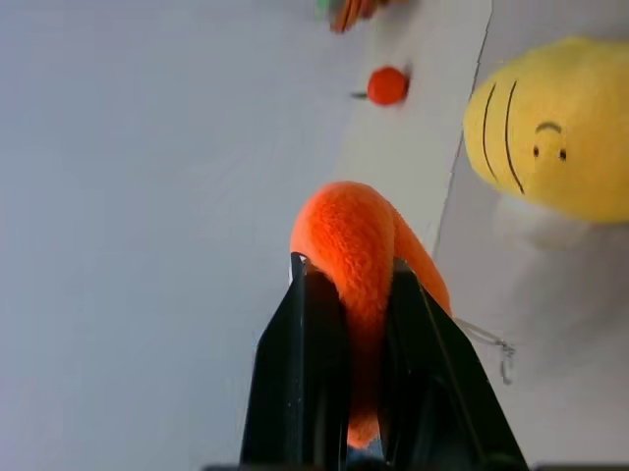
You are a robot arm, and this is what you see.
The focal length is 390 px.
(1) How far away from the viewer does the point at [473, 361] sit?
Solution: 65 millimeters
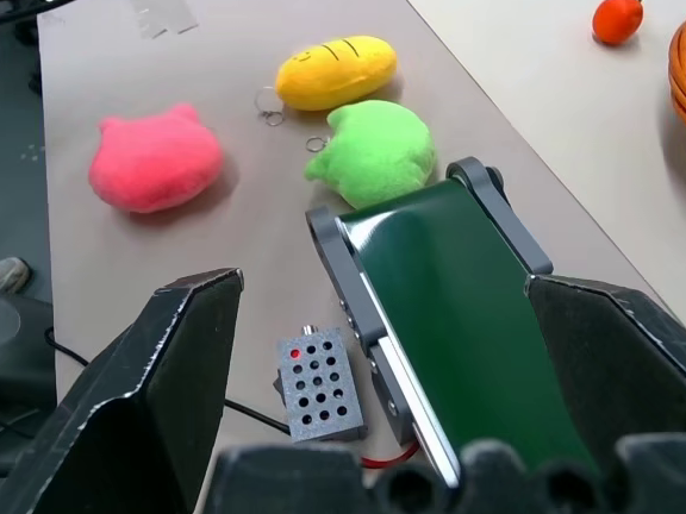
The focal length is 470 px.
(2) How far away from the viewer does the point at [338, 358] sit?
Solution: 278 millimeters
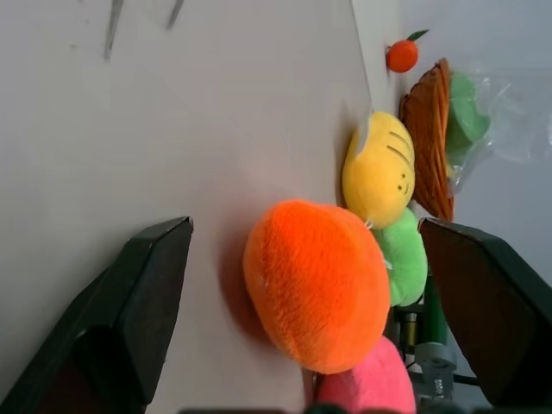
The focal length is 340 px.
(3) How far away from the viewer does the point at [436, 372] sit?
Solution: 364 millimeters
